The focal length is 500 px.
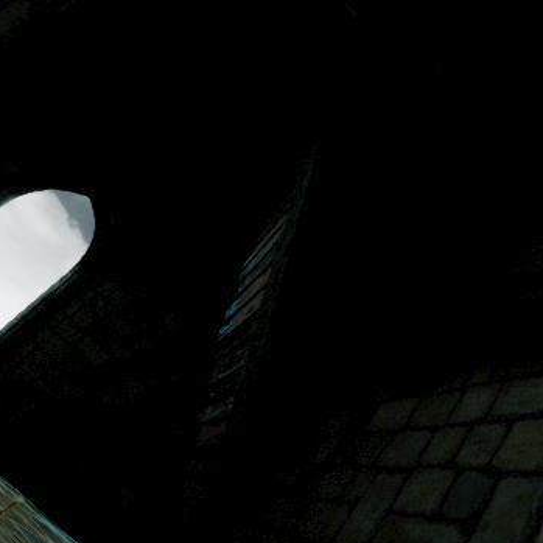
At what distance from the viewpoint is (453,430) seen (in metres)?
2.92

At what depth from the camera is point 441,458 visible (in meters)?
2.78

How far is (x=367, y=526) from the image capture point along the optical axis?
2.78 meters

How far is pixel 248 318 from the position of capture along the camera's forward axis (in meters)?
7.06

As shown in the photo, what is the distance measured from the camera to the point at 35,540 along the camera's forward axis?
183 inches

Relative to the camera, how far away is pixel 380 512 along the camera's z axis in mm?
2800

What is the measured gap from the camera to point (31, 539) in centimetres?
460

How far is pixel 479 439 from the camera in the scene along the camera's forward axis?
2.67 m

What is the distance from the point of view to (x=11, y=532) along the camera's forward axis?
4.17 m
